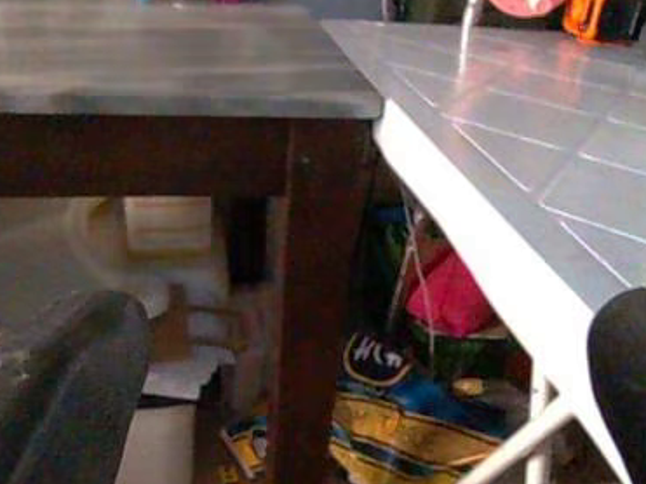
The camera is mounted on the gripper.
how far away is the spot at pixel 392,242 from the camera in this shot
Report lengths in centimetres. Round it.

113 cm

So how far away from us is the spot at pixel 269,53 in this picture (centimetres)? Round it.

64 cm

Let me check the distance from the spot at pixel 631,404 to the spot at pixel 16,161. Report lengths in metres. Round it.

0.53 m

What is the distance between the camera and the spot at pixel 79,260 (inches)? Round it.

42 in

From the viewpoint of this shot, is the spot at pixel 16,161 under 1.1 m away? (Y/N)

Y

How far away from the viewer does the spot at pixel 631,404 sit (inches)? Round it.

3 in

